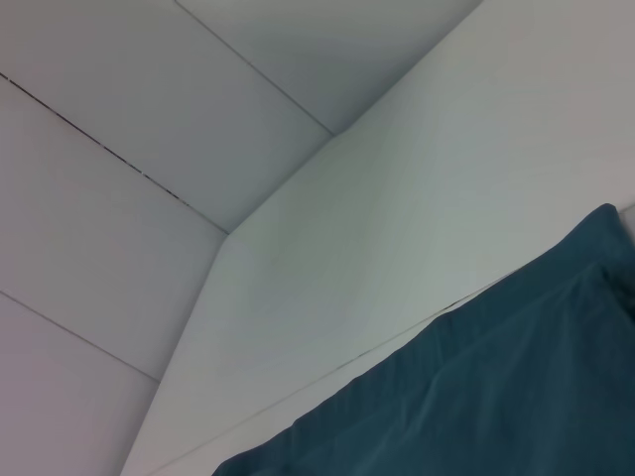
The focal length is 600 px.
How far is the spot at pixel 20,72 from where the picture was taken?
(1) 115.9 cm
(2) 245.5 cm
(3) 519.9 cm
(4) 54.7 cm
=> (1)
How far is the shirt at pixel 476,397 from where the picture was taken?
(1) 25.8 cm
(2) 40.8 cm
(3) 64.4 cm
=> (2)
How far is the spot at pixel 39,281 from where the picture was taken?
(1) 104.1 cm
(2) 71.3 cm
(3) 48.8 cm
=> (1)
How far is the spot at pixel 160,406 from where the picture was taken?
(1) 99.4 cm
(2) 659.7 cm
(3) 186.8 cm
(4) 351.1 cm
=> (1)
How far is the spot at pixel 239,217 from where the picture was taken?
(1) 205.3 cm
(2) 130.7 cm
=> (2)
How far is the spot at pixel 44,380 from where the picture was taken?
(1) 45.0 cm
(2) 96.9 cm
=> (2)
